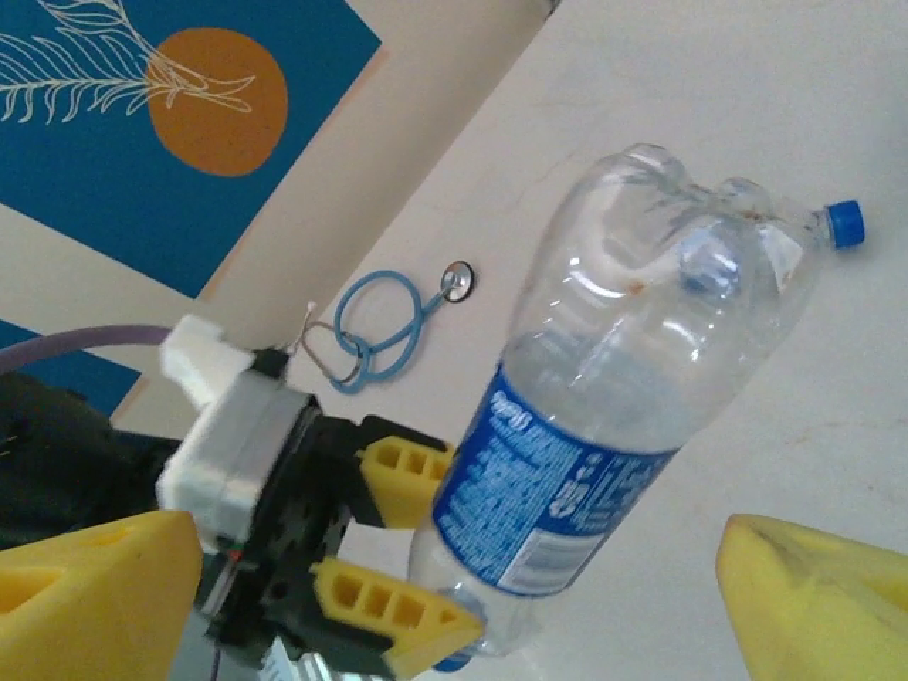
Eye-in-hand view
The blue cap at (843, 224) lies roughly 0.382 meters from the fingertips.
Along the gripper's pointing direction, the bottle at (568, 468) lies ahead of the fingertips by 0.054 meters.
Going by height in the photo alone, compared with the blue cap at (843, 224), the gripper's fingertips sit lower.
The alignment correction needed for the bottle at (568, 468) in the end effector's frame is 0.031 meters right and 0.029 meters down.
